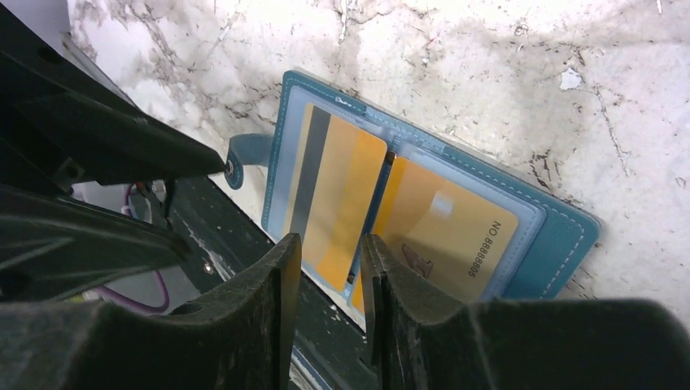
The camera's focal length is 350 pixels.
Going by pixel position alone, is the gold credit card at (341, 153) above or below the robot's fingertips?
The gold credit card at (341, 153) appears above the robot's fingertips in the photo.

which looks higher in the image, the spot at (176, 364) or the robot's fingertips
In the image, the robot's fingertips appear higher than the spot at (176, 364).

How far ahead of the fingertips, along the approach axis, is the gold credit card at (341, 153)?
The forward offset of the gold credit card at (341, 153) from the gripper's fingertips along the gripper's pointing direction is 4.1cm.

